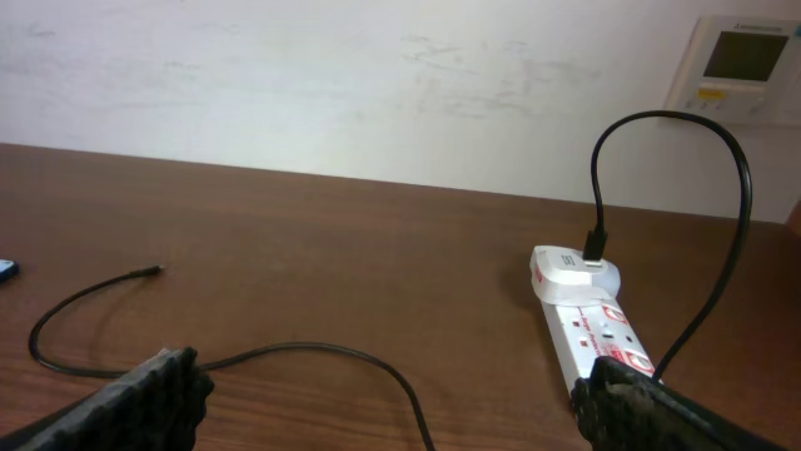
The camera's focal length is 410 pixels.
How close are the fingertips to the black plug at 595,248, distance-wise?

322 mm

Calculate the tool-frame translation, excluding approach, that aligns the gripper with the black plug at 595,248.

176 mm to the right / 100 mm down

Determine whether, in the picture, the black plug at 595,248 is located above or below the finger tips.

above

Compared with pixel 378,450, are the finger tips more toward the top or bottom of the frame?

top

